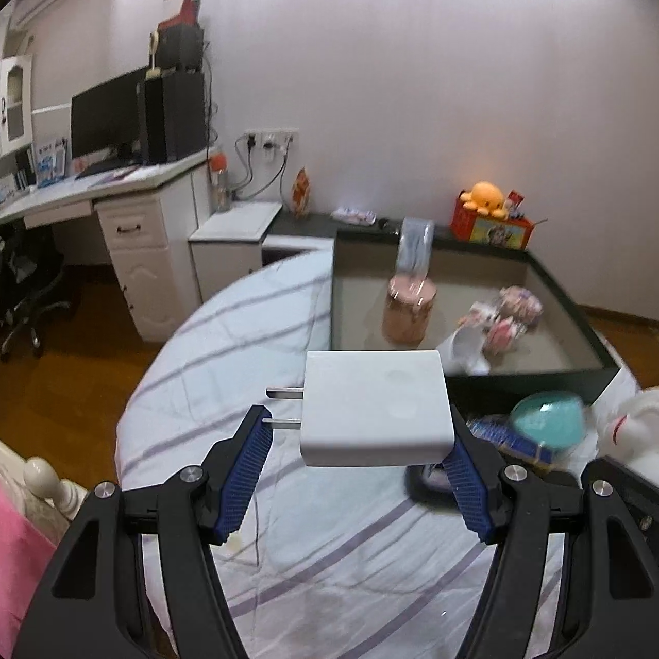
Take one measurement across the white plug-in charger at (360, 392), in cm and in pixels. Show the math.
Physical size ≈ 4.0 cm
Edge pixels: (360, 351), (361, 466)
Apparent size = sqrt((361 - 360)^2 + (466 - 351)^2) = 115 px
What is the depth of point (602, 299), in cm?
163.8
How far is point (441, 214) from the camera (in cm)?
139.5
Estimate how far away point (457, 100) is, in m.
1.039
